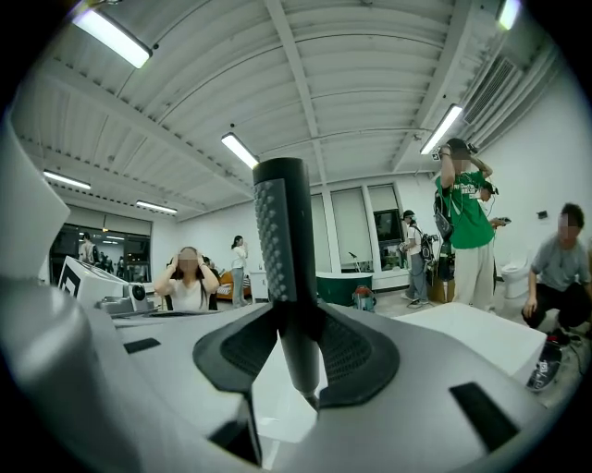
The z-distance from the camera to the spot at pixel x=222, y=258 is 3.94 meters.
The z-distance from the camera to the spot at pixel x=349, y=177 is 3.10 meters.
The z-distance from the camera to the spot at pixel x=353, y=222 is 3.30 meters.
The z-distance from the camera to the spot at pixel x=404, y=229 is 2.90 meters.
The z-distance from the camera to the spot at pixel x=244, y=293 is 3.33 meters.
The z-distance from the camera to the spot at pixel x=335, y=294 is 2.46 meters.
